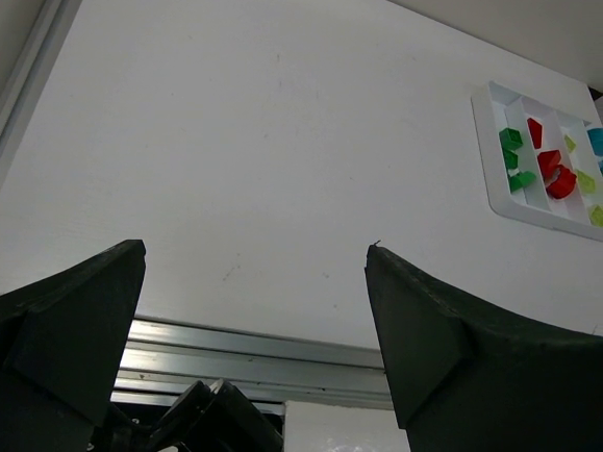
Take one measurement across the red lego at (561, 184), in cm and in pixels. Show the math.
Real size ≈ 5.6 cm
Opposite edges: (555, 198), (569, 170)
Size in pixels = √((569 - 555)² + (198 - 170)²) = 31 px
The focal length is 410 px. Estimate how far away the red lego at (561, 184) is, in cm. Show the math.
Depth = focal length × real size / size in pixels = 410 × 5.6 / 31 = 74.1 cm
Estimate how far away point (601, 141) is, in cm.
83.6
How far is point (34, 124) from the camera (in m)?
0.478
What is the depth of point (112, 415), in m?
0.381
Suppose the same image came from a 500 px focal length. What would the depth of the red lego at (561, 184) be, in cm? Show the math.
Depth = focal length × real size / size in pixels = 500 × 5.6 / 31 = 90.3 cm
